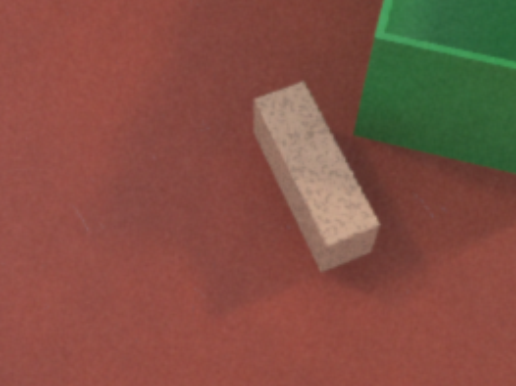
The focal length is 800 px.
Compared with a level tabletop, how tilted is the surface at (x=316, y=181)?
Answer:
about 0°
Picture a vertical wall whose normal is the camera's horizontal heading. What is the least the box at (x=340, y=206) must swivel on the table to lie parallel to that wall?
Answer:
about 67°
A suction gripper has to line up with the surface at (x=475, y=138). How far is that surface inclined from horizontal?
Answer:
about 90°
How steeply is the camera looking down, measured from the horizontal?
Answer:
about 65°
